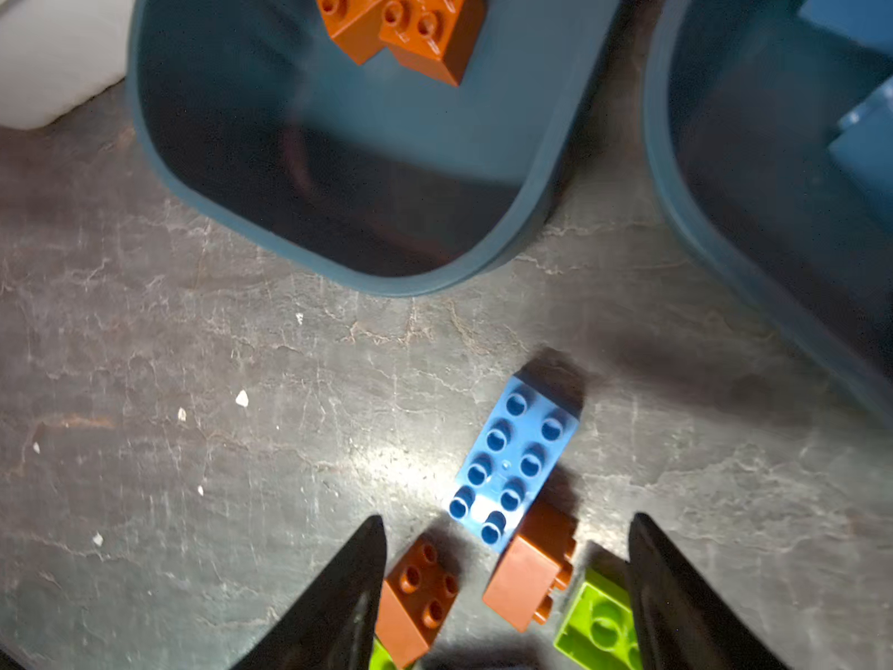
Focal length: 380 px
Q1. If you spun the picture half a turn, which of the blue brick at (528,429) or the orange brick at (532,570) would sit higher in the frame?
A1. the orange brick

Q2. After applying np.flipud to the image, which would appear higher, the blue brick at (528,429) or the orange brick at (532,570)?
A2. the orange brick

